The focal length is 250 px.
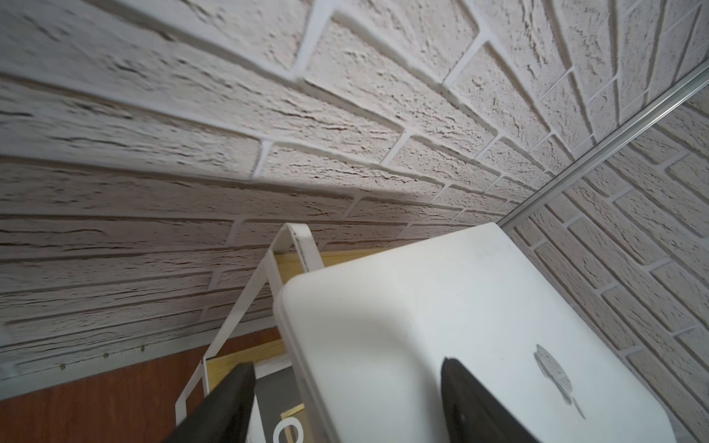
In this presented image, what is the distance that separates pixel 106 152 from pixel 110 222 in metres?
0.07

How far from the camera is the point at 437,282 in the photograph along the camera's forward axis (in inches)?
5.44

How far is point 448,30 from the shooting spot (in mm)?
187

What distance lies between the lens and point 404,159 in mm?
289

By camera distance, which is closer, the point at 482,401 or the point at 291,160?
the point at 482,401

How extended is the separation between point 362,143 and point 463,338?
0.18m

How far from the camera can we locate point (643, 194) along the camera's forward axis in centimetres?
53.5

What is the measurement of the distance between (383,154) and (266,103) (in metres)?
0.13

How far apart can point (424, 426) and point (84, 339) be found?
0.40 meters

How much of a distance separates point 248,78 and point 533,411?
9.06 inches

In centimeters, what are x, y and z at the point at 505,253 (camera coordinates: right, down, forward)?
(13.4, 2.2, 21.4)

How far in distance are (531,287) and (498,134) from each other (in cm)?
21.6

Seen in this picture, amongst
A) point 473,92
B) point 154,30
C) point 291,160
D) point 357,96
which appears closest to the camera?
point 154,30

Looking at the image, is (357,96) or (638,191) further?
(638,191)

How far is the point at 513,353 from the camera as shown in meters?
0.14

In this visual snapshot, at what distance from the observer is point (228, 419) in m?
0.07

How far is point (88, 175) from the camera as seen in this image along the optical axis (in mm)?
160

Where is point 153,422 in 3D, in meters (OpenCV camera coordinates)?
(-0.250, 0.234, 0.314)

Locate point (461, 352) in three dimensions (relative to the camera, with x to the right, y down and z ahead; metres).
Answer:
(0.050, 0.052, 0.111)

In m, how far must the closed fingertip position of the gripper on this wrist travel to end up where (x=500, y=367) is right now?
0.08

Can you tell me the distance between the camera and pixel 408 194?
0.36 meters

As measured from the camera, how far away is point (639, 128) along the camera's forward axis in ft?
1.69

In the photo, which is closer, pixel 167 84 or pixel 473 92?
pixel 167 84

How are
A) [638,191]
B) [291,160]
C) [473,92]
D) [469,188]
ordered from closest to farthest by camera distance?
[291,160] < [473,92] < [469,188] < [638,191]

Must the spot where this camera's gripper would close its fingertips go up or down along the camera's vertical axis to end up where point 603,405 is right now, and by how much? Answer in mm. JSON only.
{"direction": "down", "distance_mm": 56}

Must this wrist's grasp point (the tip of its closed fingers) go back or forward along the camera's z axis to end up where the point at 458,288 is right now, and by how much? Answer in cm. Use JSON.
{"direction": "forward", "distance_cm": 5.1}

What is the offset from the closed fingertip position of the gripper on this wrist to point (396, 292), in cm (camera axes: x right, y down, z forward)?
(2.0, -2.3, 1.6)
